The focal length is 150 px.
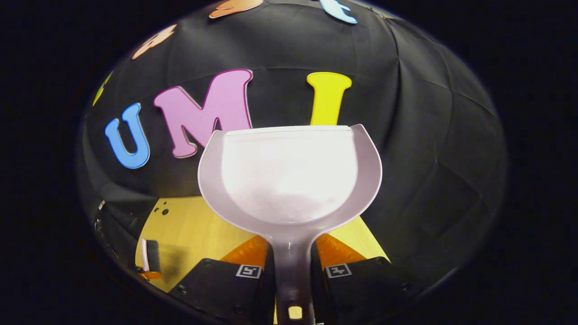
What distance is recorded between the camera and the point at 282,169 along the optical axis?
0.174 m

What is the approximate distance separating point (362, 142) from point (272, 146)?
4.57 inches

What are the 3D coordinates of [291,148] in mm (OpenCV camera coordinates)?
(1, -25, 180)

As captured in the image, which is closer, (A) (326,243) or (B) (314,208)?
(A) (326,243)

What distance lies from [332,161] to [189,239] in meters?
0.387

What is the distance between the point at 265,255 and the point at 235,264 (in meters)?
0.027

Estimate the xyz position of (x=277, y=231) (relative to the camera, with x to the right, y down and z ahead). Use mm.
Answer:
(-11, 68, 119)

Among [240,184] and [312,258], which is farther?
[240,184]

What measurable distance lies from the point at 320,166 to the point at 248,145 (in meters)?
0.098

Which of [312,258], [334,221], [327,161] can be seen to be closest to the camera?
[312,258]

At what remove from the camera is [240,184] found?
168 millimetres

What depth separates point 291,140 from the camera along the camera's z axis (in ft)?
0.595

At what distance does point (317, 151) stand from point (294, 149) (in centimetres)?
2.9

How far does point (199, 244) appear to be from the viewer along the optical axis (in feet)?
0.808

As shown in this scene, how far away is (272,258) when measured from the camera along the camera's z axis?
0.269 ft

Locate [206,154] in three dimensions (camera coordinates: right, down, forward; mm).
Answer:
(-100, -16, 152)

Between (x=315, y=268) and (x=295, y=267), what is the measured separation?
0.021 m

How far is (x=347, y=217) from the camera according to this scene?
119 millimetres

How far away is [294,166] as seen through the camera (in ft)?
0.573

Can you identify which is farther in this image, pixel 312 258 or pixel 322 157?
pixel 322 157

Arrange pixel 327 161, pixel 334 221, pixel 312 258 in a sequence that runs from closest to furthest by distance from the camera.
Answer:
pixel 312 258
pixel 334 221
pixel 327 161

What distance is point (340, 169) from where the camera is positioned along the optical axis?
171 millimetres

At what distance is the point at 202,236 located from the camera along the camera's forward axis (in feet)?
0.883
